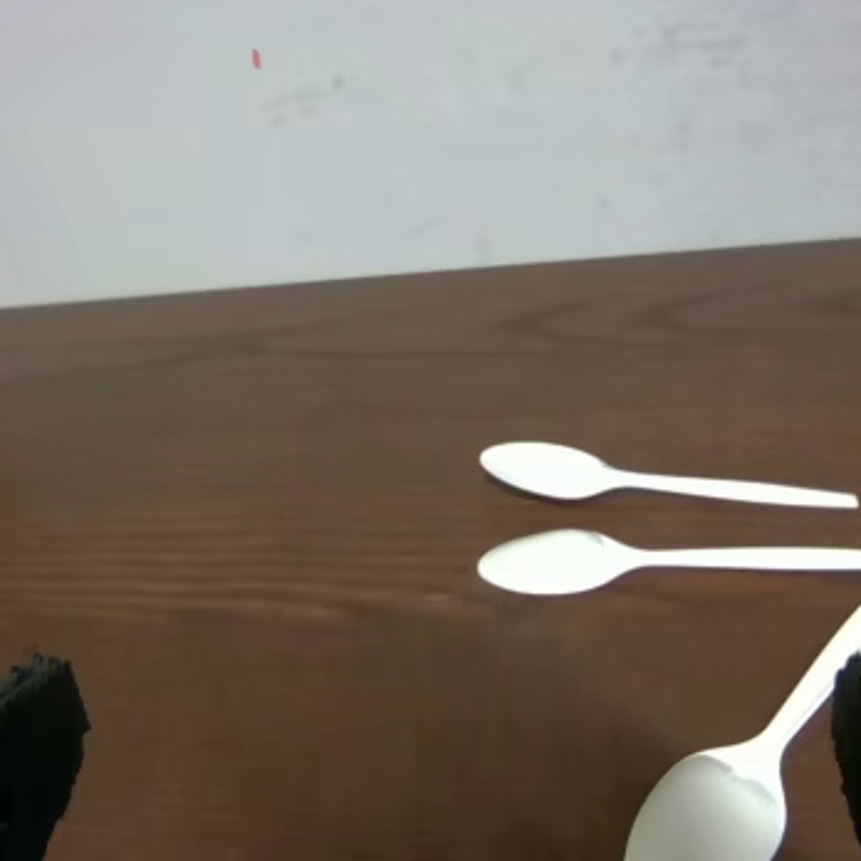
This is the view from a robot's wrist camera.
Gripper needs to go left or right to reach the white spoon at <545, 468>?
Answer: right
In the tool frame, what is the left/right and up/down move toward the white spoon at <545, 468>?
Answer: right 4.6 centimeters and down 11.9 centimeters
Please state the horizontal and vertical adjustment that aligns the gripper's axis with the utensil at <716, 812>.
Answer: right 8.2 centimeters and down 14.1 centimeters
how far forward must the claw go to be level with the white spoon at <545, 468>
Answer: 26.4 centimeters
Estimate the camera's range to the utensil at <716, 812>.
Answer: 24.1 centimeters
